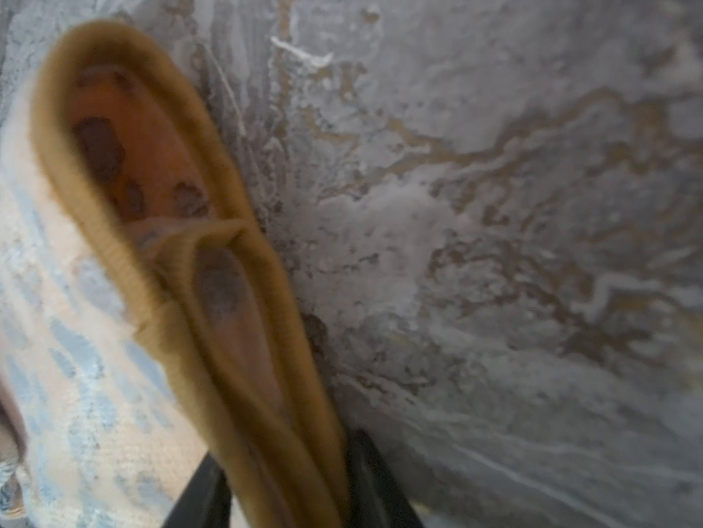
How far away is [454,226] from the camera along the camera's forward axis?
0.245ft

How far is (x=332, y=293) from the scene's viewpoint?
9.0 centimetres

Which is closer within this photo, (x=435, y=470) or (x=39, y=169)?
(x=39, y=169)

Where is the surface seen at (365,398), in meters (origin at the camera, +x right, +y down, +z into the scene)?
(0.003, 0.033, 0.094)

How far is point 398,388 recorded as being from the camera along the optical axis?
89 millimetres

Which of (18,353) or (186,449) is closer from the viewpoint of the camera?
(186,449)

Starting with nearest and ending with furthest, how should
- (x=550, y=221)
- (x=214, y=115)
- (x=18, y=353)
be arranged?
(x=550, y=221), (x=214, y=115), (x=18, y=353)

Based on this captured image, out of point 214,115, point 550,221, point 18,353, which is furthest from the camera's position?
point 18,353

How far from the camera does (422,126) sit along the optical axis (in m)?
0.072

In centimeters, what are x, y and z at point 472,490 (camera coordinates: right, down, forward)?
(2.7, 5.0, 8.8)

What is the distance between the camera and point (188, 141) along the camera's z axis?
0.087m

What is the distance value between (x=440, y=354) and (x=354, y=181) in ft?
0.138

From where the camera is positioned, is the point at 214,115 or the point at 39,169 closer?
the point at 39,169

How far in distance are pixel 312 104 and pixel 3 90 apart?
16.8cm

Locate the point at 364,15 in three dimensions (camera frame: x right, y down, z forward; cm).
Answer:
(0.2, -4.8, 7.0)

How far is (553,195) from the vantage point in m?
0.067

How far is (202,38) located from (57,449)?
0.164m

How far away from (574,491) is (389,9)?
0.319 ft

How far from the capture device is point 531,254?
0.233 ft

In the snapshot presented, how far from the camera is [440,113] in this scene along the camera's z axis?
0.070 meters

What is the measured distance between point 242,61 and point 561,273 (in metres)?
0.083

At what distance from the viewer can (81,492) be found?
12.8 centimetres
